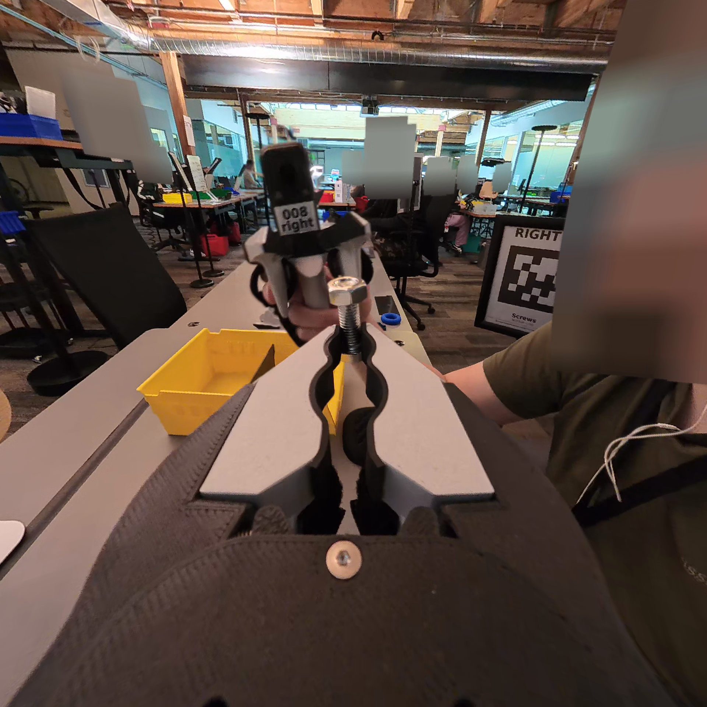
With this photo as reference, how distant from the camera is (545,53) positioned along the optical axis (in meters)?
4.45

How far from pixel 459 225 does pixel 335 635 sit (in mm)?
5100

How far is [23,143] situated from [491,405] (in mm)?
2487

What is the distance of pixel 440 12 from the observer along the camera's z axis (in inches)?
170.80

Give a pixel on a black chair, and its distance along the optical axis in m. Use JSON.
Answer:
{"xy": [107, 267], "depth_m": 0.909}

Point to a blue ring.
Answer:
(390,318)

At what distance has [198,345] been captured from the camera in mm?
587

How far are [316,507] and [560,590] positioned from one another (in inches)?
15.17

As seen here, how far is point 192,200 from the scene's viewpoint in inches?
148.07

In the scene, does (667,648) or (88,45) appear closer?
(667,648)

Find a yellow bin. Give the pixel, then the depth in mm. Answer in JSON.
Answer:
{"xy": [191, 382], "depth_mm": 562}

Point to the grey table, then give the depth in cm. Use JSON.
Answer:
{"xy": [76, 439], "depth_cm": 48.1}

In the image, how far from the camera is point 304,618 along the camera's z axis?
0.144ft

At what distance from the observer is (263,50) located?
14.473ft

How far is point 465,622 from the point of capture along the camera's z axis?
4.3cm

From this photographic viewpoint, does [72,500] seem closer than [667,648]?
No

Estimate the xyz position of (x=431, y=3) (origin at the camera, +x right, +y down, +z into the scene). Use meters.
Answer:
(1.110, -5.011, 4.247)

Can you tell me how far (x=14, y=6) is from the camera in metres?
4.02

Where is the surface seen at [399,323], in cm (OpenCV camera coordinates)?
(15.4, -10.1, 98.6)

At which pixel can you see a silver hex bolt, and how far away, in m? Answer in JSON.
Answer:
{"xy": [347, 292], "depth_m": 0.125}

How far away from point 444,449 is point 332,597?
0.132 feet

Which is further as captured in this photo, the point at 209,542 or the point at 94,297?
the point at 94,297
